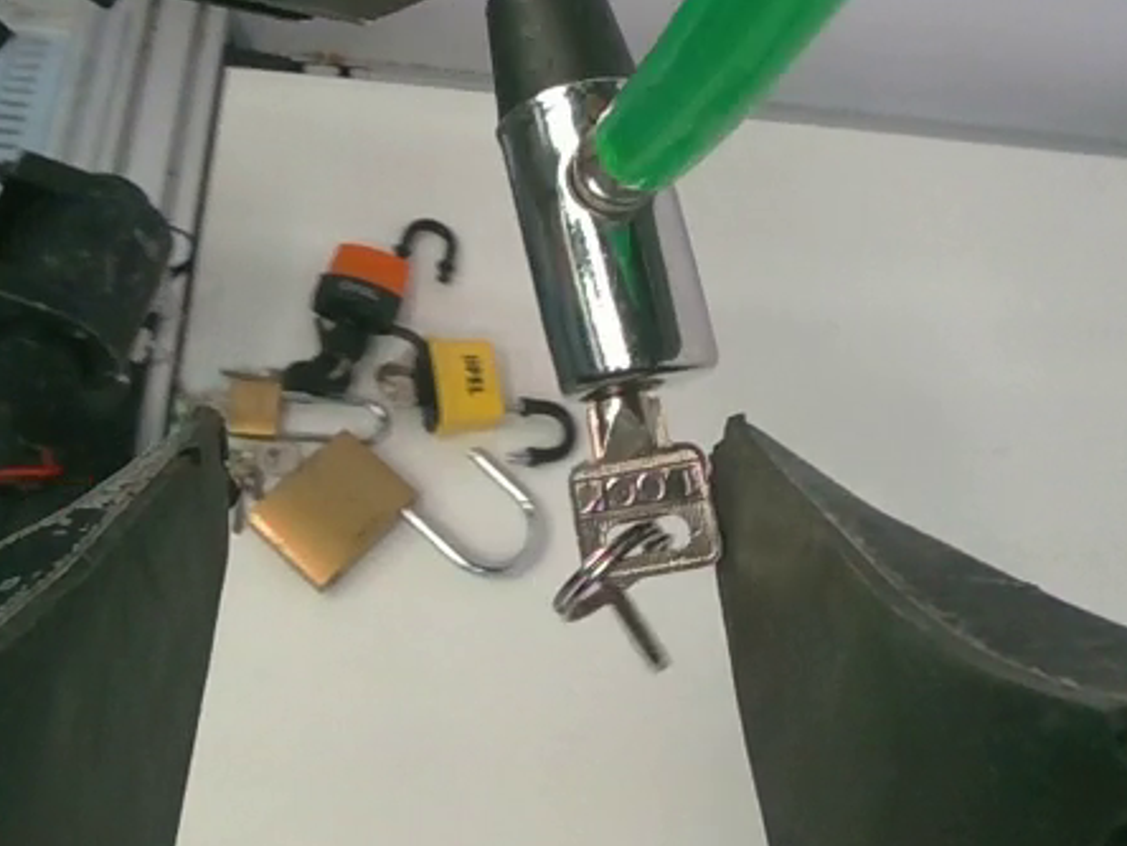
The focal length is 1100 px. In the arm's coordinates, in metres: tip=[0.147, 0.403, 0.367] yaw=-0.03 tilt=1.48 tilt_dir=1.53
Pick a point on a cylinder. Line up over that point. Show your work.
Cylinder: at (605, 268)
Spot straight below the gripper: (350, 844)
Gap right in the image ≈ 0.013 m
Gap up in the image ≈ 0.012 m
Image right, in the arm's axes = (cos(yaw), sin(yaw)) = (cos(-0.03), sin(-0.03)) = (1.000, -0.030)
Image up, in the arm's axes = (-sin(yaw), cos(yaw)) = (0.030, 1.000)
Move = gap right * image right + gap up * image up = 0.013 * (1.000, -0.030) + 0.012 * (0.030, 1.000) = (0.013, 0.012) m
Target = tip + move = (0.147, 0.403) + (0.013, 0.012) = (0.160, 0.415) m
Length of the move = sqrt(0.013^2 + 0.012^2) = 0.018 m
Lined up already (within 0.02 m)? 0.018 < 0.02, so yes
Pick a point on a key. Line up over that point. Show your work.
Key: at (645, 509)
Spot straight below the gripper: (350, 844)
Gap right in the image ≈ 0.020 m
Gap up in the image ≈ -0.012 m (measured in the arm's xy plane; from this camera angle, the point appears above the landing spot)
Image right, in the arm's axes = (cos(yaw), sin(yaw)) = (cos(-0.03), sin(-0.03)) = (1.000, -0.030)
Image up, in the arm's axes = (-sin(yaw), cos(yaw)) = (0.030, 1.000)
Move = gap right * image right + gap up * image up = 0.020 * (1.000, -0.030) + (-0.012) * (0.030, 1.000) = (0.020, -0.013) m
Target = tip + move = (0.147, 0.403) + (0.020, -0.013) = (0.167, 0.390) m
Length of the move = sqrt(0.020^2 + (-0.013)^2) = 0.024 m
Lined up already (within 0.02 m)? 0.024 >= 0.02, so no
